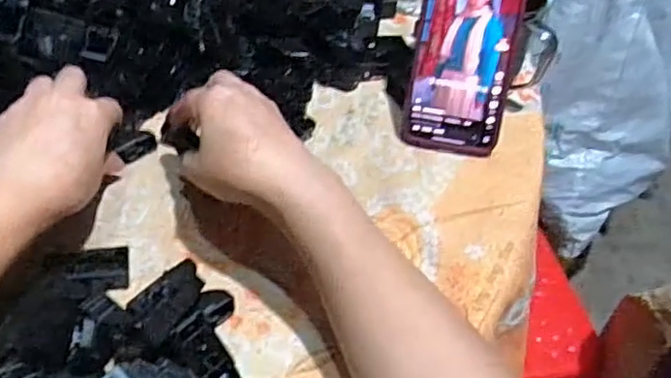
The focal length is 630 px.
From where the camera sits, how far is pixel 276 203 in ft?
1.136

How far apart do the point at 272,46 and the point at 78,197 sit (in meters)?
0.219

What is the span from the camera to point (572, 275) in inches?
50.15

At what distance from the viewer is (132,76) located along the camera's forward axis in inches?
18.76

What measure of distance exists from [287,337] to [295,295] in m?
0.029

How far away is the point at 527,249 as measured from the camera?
17.57 inches

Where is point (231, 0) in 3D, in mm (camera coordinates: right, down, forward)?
(-88, -159, 528)

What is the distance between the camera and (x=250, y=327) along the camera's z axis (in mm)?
387

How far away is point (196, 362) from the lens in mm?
341

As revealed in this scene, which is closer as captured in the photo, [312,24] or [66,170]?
[66,170]

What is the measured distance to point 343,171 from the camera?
478 mm

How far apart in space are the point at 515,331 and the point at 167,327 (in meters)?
0.249

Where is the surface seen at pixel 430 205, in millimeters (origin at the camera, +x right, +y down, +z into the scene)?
(68, 12, 458)

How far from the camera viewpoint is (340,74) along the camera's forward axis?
542 mm

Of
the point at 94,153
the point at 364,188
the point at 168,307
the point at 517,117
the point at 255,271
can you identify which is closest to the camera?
the point at 168,307

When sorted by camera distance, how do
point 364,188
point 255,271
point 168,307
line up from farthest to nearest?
1. point 364,188
2. point 255,271
3. point 168,307

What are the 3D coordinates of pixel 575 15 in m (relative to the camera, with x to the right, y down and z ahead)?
(0.343, -0.248, 0.896)

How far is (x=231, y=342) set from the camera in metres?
0.378

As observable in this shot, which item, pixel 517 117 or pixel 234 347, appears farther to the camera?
pixel 517 117

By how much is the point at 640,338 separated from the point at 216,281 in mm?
447

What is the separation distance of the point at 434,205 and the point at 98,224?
0.771 feet

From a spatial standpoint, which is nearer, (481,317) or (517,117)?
(481,317)

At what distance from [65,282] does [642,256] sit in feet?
3.744
